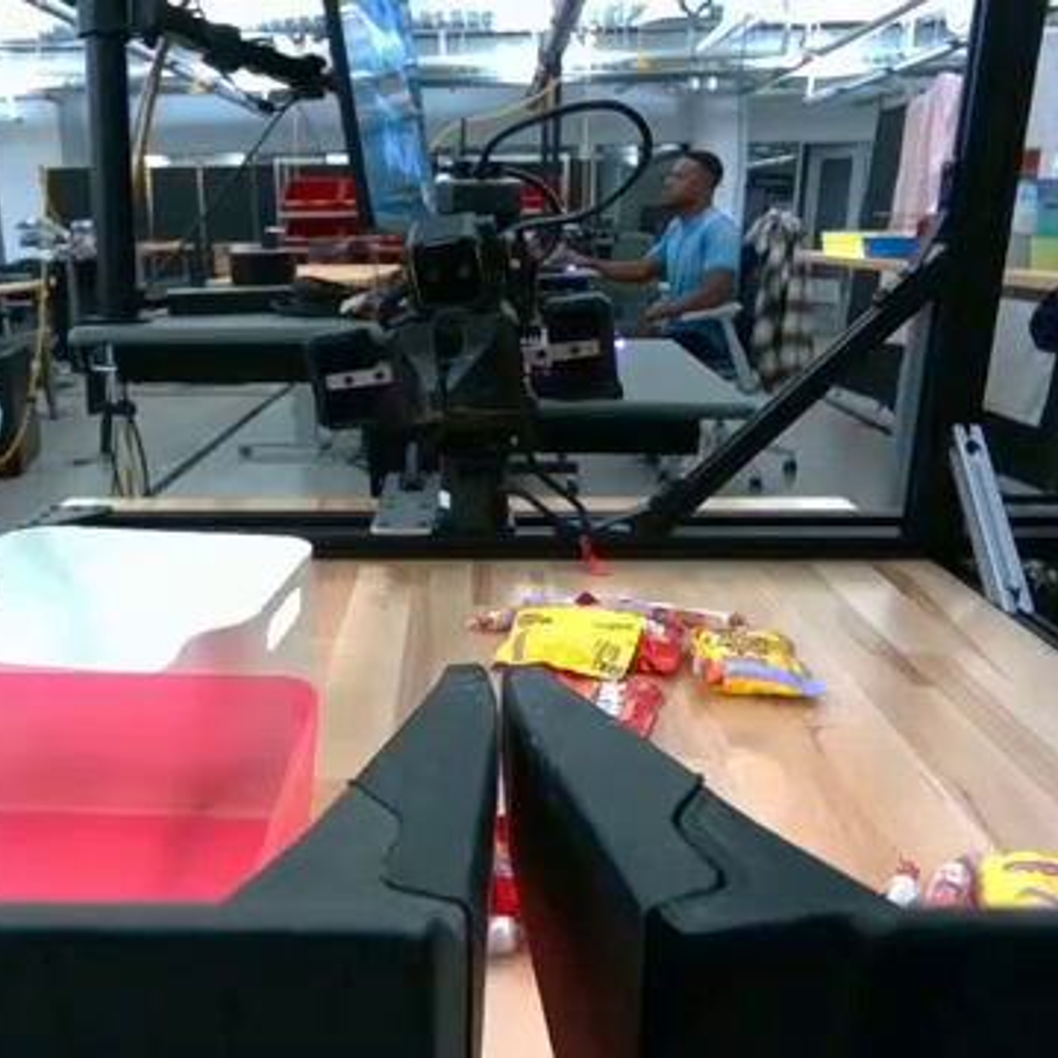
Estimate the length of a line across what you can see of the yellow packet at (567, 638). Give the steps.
Real size ≈ 7.7 cm
Edges: (511, 630), (636, 648)
Size in pixels = √((636 − 511)² + (648 − 630)²) = 126 px
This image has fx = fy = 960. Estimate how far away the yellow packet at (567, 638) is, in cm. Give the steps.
Depth = focal length × real size / size in pixels = 960 × 7.7 / 126 = 58.7 cm
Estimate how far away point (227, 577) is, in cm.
57.6
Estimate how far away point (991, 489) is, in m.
0.693
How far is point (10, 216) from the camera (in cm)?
470.5
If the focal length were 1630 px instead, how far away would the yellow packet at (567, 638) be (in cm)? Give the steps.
Depth = focal length × real size / size in pixels = 1630 × 7.7 / 126 = 99.6 cm
